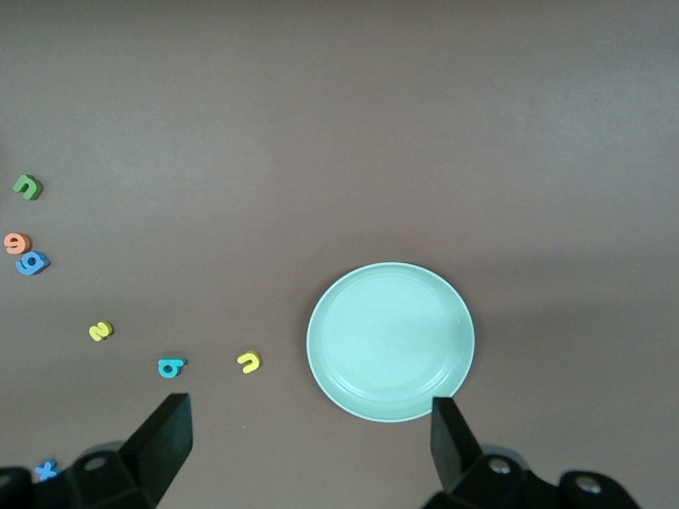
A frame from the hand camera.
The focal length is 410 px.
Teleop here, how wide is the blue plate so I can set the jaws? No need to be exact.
roughly 8 inches
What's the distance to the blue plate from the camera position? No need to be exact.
roughly 20 inches
